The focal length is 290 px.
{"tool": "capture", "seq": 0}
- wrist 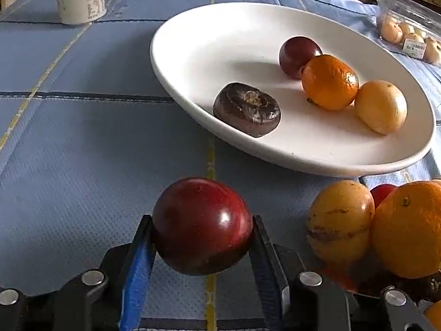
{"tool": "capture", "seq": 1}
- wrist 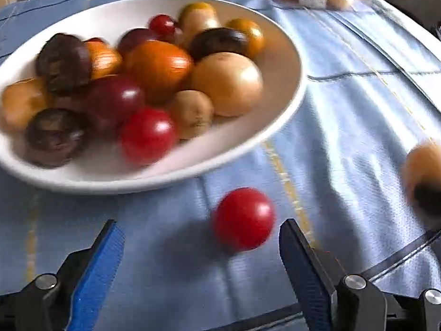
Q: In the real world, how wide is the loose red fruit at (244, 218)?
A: About 3.0 centimeters
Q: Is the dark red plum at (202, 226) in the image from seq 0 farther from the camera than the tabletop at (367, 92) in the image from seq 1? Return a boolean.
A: False
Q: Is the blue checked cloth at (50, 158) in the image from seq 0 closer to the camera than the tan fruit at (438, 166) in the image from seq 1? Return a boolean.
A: False
